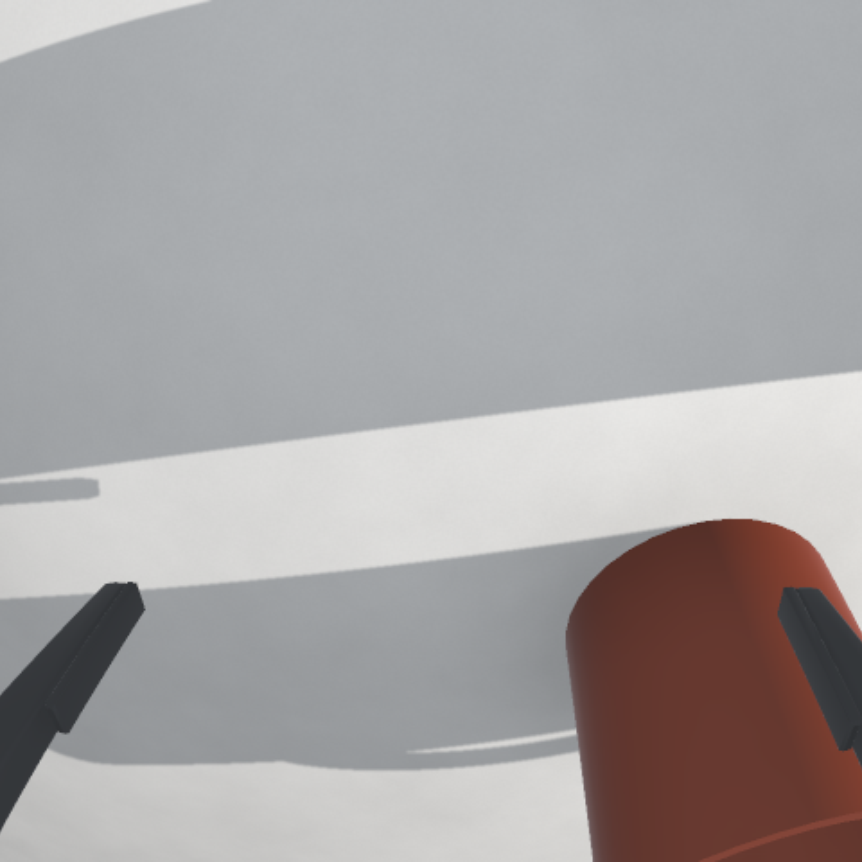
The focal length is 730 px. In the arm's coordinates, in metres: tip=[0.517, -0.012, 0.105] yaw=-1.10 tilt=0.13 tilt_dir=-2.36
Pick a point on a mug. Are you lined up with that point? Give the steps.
Mug: pixel (712, 708)
Where the gripper would land: (457, 416)
Error right in the image ≈ 0.049 m
Error up in the image ≈ -0.035 m
Image right, in the arm's axes = (cos(yaw), sin(yaw)) = (cos(-1.10), sin(-1.10)) = (0.454, -0.891)
Image up, in the arm's axes = (-sin(yaw), cos(yaw)) = (0.891, 0.454)
Move = error right * image right + error up * image up = 0.049 * (0.454, -0.891) + (-0.035) * (0.891, 0.454) = (-0.009, -0.060) m
New position = tip + move = (0.517, -0.012) + (-0.009, -0.060) = (0.508, -0.072) m
Distance to move = sqrt((-0.009)^2 + (-0.060)^2) = 0.061 m
Lined up (within 0.02 m)? 0.061 >= 0.02, so no
